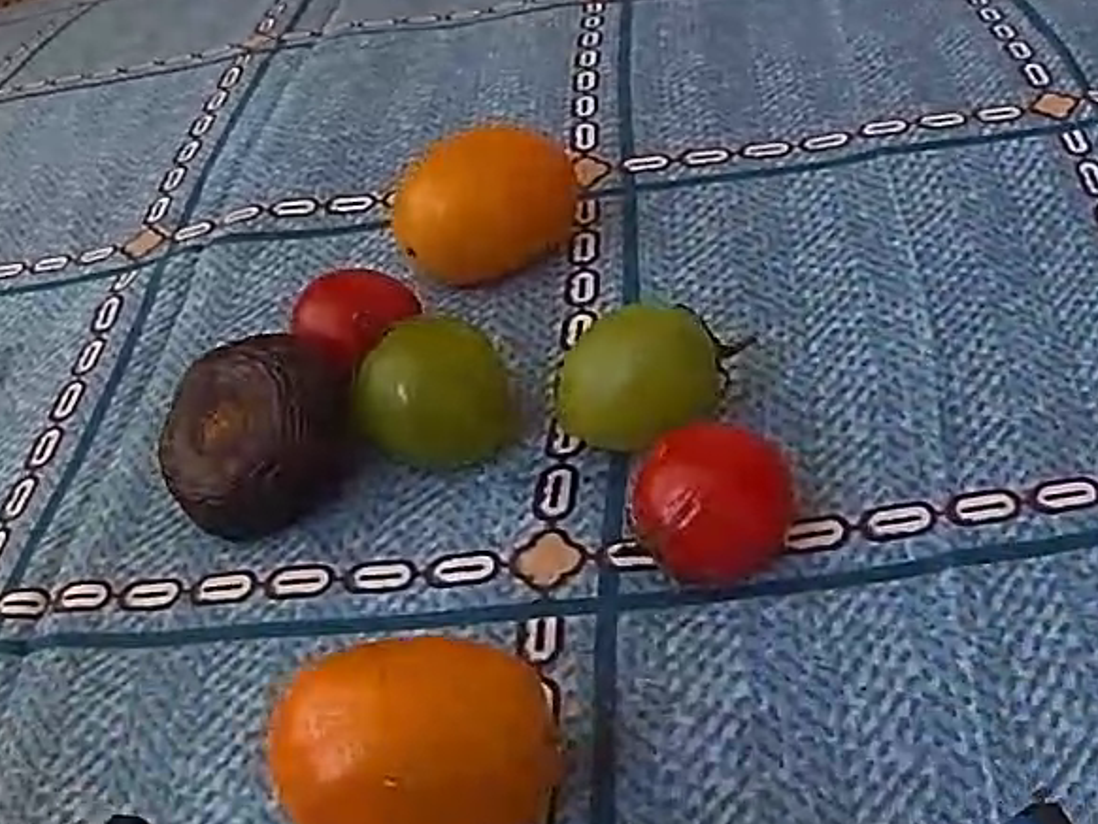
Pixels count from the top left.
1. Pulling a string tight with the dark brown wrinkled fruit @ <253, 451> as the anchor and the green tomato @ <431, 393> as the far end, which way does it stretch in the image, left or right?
right
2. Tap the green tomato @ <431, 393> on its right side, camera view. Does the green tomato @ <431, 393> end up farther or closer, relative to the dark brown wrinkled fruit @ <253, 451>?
closer
